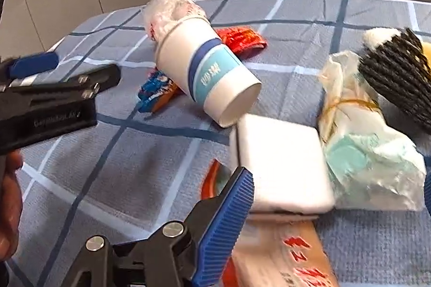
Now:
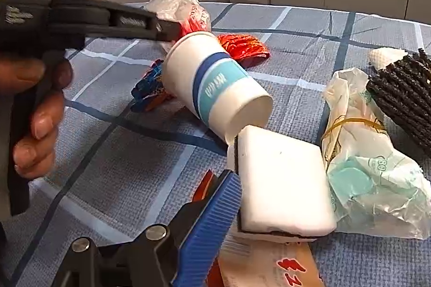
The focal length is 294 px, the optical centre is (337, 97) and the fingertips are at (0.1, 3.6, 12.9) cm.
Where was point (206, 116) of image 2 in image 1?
[202, 104]
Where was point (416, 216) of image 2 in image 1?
[409, 188]
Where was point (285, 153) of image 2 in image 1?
[285, 137]
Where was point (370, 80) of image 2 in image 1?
[361, 62]
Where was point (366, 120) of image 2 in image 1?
[360, 100]
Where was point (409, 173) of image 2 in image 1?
[402, 148]
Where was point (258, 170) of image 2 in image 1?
[257, 155]
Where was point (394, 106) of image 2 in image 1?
[385, 85]
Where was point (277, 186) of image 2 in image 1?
[277, 168]
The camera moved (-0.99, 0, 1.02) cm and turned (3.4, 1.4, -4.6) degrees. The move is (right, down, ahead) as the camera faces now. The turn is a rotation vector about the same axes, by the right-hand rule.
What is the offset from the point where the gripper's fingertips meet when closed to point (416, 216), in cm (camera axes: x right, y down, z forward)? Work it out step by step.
In image 1: (409, 188)
Lens distortion: too large to triangulate
Depth by eye ≈ 14.1 cm
Right of the camera ≈ 4.2 cm
Down from the camera ≈ 6.2 cm
Offset = (right, down, depth) − fingertips = (4.2, 6.2, 14.1) − (0.1, 3.6, 12.9) = (4.1, 2.6, 1.2) cm
Would the fingertips close on that exact spot? no
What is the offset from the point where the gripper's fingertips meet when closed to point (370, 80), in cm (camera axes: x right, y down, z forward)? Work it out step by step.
In image 1: (361, 62)
Lens distortion: small
Corrected for the turn = (361, 62) rotated by (-3.4, -1.4, 4.6) degrees = (356, 81)
Disparity in x = 356 − 370 = -14 px
Pixels from centre = 356 − 337 = 19 px
Depth = (focal length × move right − pixels from centre × move ahead) ÷ disparity = (294 × (-0.99) − 19 × 1.02) ÷ (-14) = (-291.06 − 19.38) ÷ (-14) = -310.44 ÷ (-14) = 22.2 cm
Right of the camera = (x − centre x) × depth ÷ focal length = (370 − 337) × 22.2 ÷ 294 = 2.5 cm
Down from the camera = (y − centre y) × depth ÷ focal length = (80 − 97) × 22.2 ÷ 294 = -1.3 cm
Offset = (right, down, depth) − fingertips = (2.5, -1.3, 22.2) − (0.1, 3.6, 12.9) = (2.4, -4.9, 9.3) cm
Would the fingertips close on that exact spot? no
